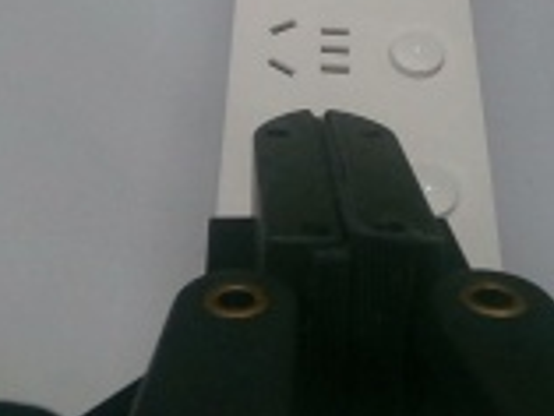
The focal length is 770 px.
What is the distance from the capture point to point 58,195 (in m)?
0.216

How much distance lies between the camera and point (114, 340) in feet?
0.654

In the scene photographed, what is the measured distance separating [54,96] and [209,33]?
0.176 feet

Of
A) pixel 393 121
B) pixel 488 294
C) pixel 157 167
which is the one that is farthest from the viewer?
pixel 157 167

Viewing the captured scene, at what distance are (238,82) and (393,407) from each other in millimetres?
130

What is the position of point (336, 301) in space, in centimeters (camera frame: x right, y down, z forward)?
(0.6, 0.9, 7.9)

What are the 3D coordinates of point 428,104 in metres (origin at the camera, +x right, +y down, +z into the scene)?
(0.039, -0.027, 0.200)

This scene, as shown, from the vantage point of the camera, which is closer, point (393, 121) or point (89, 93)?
point (393, 121)

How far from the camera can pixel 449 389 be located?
69 mm

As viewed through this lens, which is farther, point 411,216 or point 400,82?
point 400,82

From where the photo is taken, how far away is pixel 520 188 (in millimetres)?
226

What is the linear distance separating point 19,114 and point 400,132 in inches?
4.47

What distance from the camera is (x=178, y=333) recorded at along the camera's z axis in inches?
2.69

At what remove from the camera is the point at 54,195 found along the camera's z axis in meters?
0.215

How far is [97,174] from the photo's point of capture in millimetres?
219

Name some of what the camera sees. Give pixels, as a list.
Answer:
- round switch button (442, 188)

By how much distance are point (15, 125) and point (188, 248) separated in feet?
0.216

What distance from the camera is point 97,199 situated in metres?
0.216
